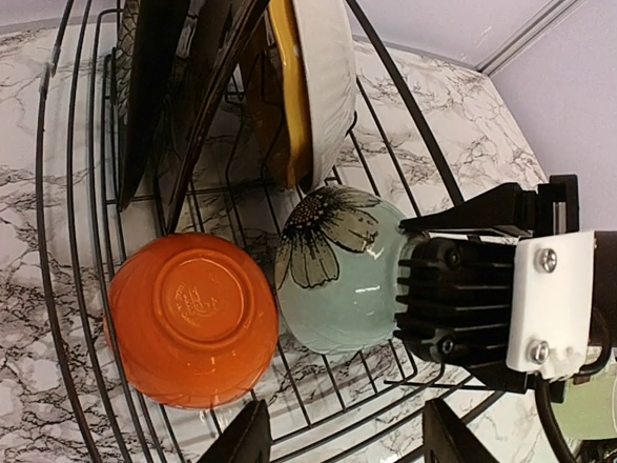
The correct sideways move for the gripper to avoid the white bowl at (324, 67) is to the right.
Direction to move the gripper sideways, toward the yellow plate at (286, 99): left.
